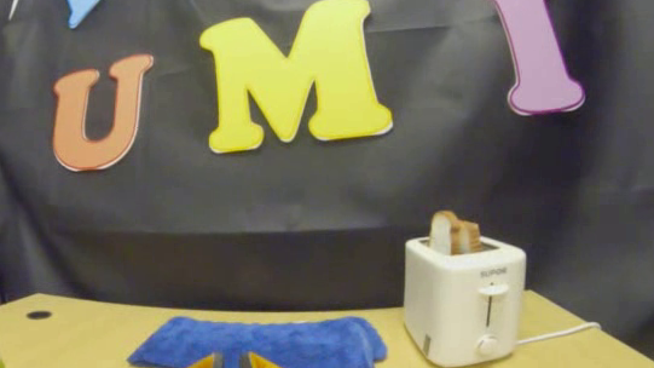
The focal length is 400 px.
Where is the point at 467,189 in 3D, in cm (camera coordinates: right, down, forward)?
(23.9, 1.0, 62.8)

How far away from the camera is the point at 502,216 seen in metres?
0.618

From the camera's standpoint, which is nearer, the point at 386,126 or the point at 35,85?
the point at 386,126

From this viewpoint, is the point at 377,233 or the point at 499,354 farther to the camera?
the point at 377,233

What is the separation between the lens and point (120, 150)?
2.473 ft

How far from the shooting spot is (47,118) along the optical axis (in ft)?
2.659

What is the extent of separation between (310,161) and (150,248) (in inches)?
15.04

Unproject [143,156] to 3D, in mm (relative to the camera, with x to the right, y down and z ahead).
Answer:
(-382, -66, 745)

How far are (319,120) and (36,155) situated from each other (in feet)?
2.401

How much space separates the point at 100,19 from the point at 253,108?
575mm

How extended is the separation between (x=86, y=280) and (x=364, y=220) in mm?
651

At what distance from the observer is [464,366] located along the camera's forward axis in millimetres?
432

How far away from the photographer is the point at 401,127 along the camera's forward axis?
25.67 inches

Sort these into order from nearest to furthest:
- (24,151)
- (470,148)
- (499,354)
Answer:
(499,354) < (470,148) < (24,151)

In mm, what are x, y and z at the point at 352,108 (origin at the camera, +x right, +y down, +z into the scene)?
(48, -150, 675)

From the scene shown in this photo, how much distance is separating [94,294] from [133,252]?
187 mm

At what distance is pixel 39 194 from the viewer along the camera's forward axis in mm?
772

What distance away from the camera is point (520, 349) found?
44.8cm

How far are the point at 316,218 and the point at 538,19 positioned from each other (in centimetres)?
59.3

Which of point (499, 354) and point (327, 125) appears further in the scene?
point (327, 125)

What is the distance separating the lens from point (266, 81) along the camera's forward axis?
715 millimetres

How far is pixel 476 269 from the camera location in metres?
0.412

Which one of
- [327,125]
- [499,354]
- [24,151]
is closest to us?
[499,354]
